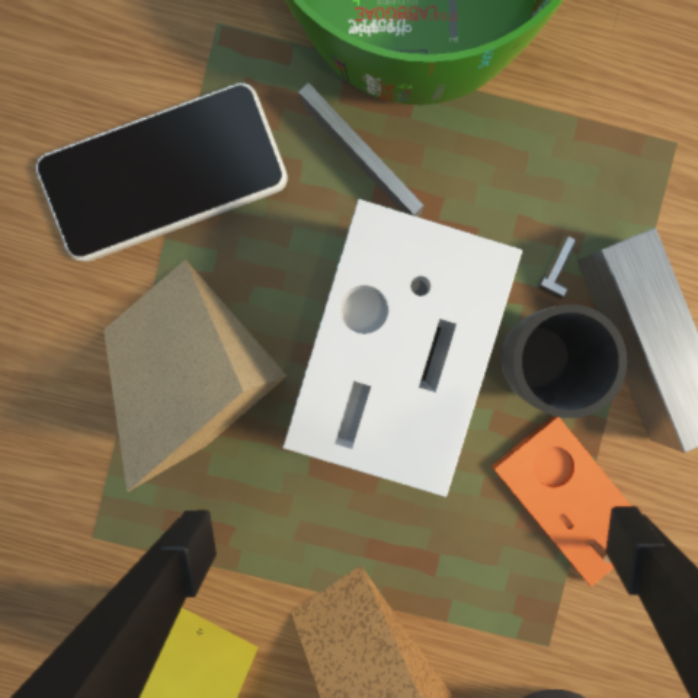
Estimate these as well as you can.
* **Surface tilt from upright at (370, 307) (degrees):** 90
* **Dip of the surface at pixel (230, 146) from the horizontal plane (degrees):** 0
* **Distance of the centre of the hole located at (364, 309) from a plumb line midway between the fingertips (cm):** 7
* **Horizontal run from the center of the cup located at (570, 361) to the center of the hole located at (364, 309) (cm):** 11
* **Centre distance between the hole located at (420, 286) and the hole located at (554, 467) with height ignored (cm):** 14
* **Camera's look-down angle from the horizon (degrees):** 86
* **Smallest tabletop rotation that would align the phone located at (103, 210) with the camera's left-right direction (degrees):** 21
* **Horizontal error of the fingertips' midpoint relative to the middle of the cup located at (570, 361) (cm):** 10
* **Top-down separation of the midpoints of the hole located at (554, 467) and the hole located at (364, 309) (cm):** 15
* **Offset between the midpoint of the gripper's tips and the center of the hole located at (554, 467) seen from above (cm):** 11
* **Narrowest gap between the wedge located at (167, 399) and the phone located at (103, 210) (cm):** 2
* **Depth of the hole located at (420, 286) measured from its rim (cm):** 2
